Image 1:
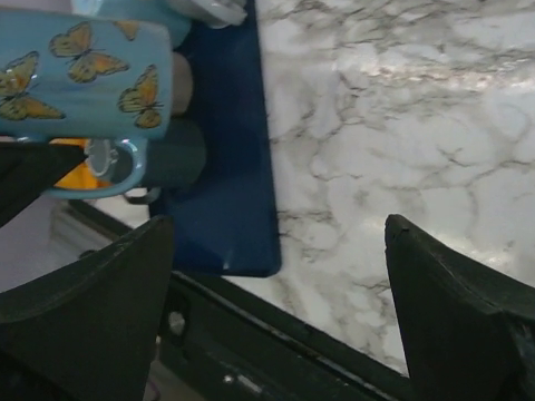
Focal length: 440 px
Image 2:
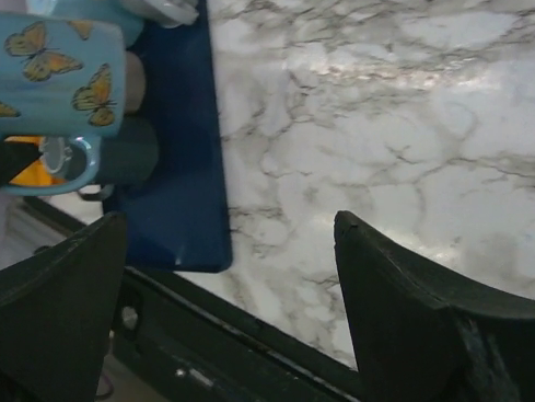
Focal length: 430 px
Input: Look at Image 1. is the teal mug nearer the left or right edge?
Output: left
